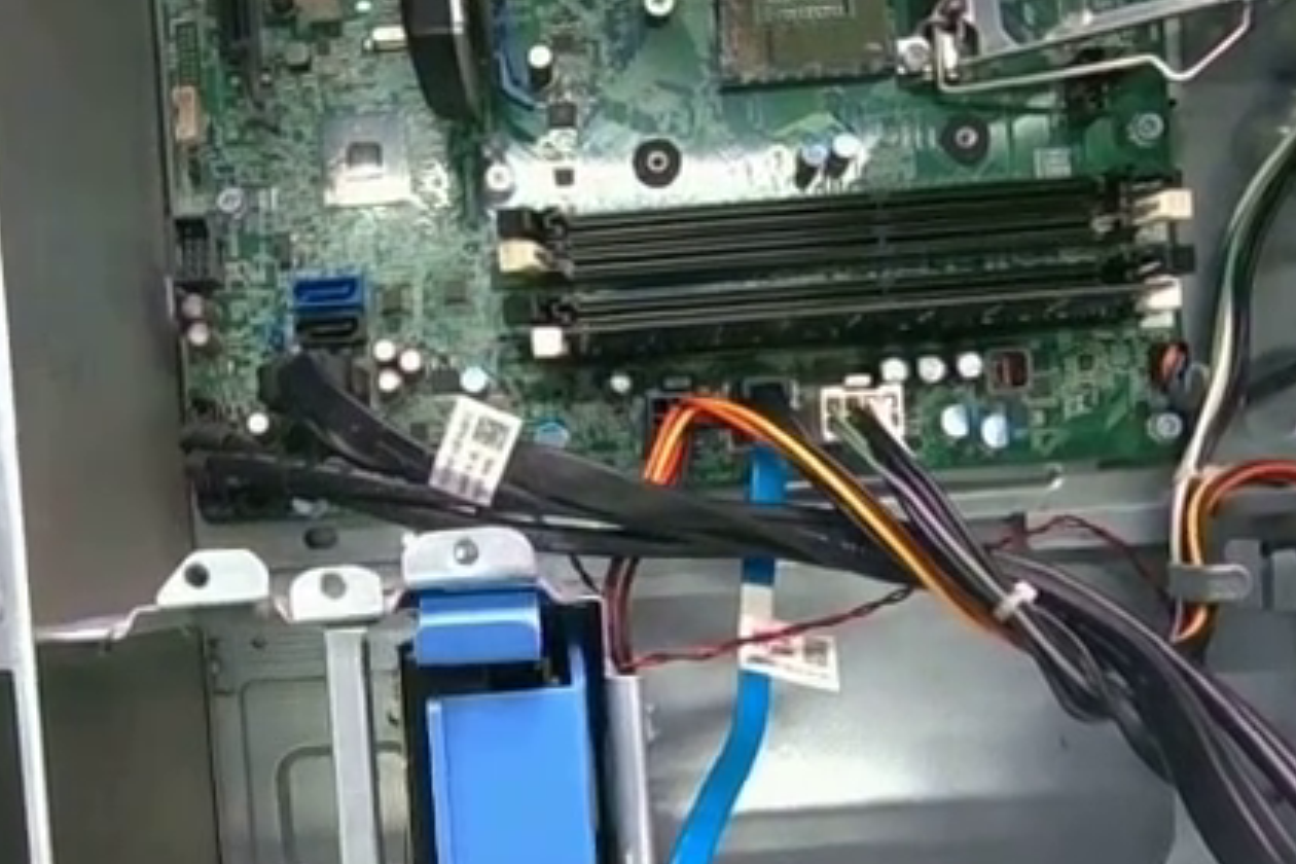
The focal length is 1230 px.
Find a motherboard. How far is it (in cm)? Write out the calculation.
Pixel: (560, 134)
Edges: (171, 157), (1174, 157)
Span in pixels = 1174 - 171 = 1003 px
Actual span ≈ 24.4 cm
Distance from the camera = focal length × actual span / span in pixels = 1230 × 24.4 / 1003 = 29.9 cm
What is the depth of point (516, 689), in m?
0.164
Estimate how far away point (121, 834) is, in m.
0.241
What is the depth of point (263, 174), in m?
0.301
